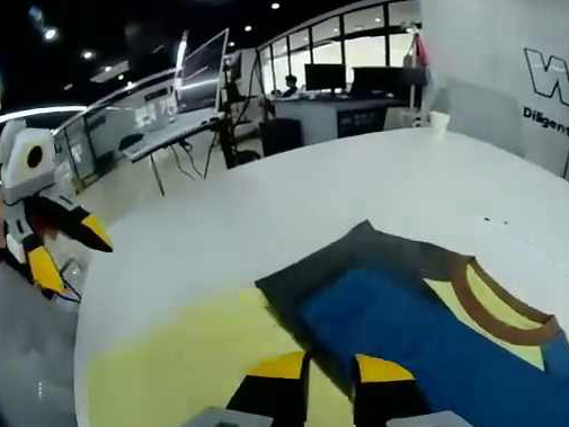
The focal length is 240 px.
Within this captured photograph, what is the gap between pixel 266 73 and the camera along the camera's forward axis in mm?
5511

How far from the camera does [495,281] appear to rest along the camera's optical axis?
16.3 cm

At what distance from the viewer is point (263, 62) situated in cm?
541.5

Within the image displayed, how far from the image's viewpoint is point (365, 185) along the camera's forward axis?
38.0cm

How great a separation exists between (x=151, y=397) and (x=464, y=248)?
35.6 centimetres

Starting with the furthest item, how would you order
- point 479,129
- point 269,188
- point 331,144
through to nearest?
point 479,129 → point 331,144 → point 269,188

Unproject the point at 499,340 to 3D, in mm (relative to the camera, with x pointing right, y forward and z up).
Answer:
(170, 112, -99)

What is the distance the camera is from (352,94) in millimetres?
2214

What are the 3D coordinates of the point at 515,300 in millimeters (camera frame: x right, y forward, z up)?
(219, 136, -77)

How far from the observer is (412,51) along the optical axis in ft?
5.709

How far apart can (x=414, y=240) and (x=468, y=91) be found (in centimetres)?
97.7

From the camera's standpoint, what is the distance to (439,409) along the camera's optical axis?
90 mm

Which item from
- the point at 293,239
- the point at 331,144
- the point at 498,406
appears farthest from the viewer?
the point at 331,144

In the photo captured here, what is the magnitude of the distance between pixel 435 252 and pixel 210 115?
0.569m

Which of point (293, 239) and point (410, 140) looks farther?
point (410, 140)

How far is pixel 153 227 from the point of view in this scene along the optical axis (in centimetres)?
38.5

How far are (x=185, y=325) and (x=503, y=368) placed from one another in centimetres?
27.9

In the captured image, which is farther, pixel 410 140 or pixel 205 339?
pixel 410 140

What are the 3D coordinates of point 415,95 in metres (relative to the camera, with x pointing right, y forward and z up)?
(1.266, 1.986, 1.286)

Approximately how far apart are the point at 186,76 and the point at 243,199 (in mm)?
621

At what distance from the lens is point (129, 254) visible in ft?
1.080

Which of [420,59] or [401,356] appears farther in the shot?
[420,59]

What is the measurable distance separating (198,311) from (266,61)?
6.584 metres
